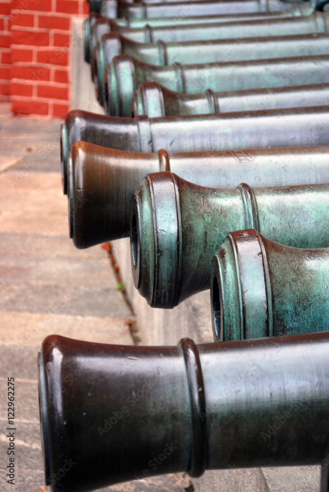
Report the depth value at the spot at pixel x=284, y=272. No need to be exact. Answer in a sentence. The spot at pixel x=284, y=272 appears at a camera distance of 1.6 m.
Estimate the camera's range to the spot at pixel x=150, y=128. No need to be exact. Answer in a sentence. The depth of the spot at pixel x=150, y=128 is 2.1 m.
Which has the larger depth value, the spot at pixel x=127, y=67 or the muzzle bore opening @ x=216, y=308? Answer in a sentence. Of the spot at pixel x=127, y=67 and the muzzle bore opening @ x=216, y=308, the camera is farther from the spot at pixel x=127, y=67.
distance from the spot at pixel x=150, y=128 to the muzzle bore opening @ x=216, y=308? No need to be exact. Answer in a sentence. The segment joining the spot at pixel x=150, y=128 and the muzzle bore opening @ x=216, y=308 has a length of 0.6 m.
